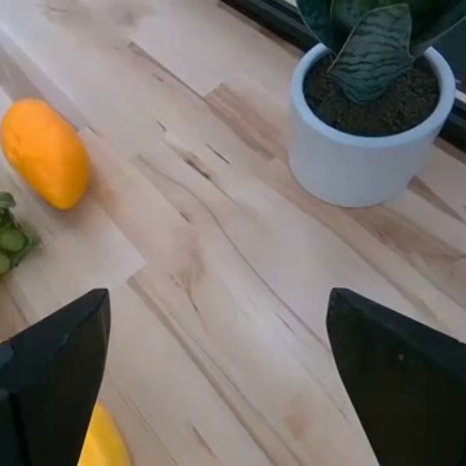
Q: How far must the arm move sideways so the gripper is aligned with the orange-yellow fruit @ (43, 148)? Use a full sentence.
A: The off-center distance of the orange-yellow fruit @ (43, 148) from the gripper centerline is 12 cm left.
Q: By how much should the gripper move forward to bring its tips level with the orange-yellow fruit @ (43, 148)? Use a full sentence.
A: The approach depth from the fingertips to the orange-yellow fruit @ (43, 148) is about 22 cm.
